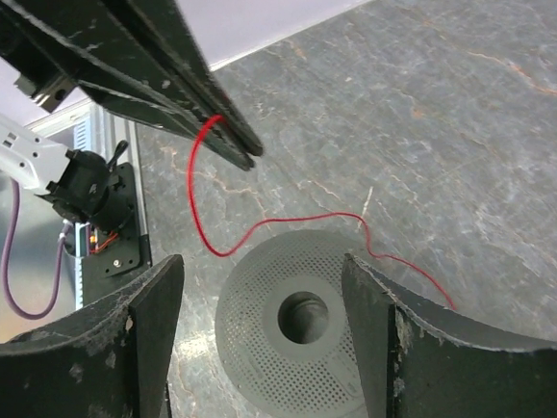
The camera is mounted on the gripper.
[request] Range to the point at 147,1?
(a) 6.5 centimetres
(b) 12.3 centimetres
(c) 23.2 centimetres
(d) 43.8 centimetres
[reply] b
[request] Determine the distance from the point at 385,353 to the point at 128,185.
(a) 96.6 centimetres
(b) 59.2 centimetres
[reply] b
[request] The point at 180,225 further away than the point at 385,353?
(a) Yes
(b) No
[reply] a
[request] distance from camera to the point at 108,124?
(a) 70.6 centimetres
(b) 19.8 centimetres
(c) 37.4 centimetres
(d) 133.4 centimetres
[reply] a
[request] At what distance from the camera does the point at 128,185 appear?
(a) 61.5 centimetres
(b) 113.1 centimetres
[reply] a
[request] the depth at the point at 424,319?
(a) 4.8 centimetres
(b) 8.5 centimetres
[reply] b
